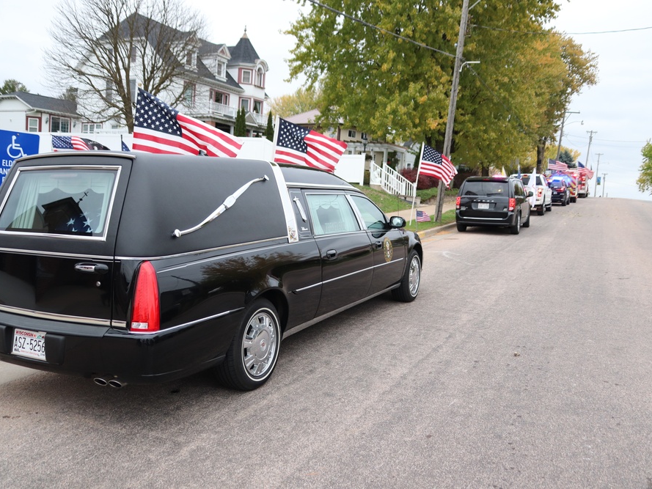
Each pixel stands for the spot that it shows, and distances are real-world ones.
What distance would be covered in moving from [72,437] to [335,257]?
2.70 metres

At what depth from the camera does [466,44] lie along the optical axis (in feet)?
80.1

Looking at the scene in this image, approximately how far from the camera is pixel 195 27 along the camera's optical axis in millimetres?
33842

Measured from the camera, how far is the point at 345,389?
4.31 metres

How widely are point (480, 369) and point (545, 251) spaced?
9062 millimetres

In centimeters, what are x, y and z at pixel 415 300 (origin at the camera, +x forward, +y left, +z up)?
(753, -122, -76)

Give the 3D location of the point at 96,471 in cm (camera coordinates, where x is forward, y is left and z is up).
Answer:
(308, 126, -124)

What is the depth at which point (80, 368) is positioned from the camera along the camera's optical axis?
3.51m

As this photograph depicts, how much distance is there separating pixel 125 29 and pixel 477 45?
20.9 m

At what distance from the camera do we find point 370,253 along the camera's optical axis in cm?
602

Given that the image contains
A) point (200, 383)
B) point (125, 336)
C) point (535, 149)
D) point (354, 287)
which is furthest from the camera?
point (535, 149)

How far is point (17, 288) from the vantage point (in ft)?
12.3

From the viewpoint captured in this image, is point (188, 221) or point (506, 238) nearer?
point (188, 221)

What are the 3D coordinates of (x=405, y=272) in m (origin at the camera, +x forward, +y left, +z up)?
(7.13, -1.03, -0.36)

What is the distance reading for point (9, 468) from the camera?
309cm

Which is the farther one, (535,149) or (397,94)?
(535,149)

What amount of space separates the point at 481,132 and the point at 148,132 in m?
22.3

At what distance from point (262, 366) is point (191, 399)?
60 cm

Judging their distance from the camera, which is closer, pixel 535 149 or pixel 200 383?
pixel 200 383

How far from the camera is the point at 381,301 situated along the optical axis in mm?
7386

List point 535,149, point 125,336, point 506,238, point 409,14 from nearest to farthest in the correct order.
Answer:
point 125,336
point 506,238
point 409,14
point 535,149

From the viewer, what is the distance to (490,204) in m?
16.3

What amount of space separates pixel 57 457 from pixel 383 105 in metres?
21.6
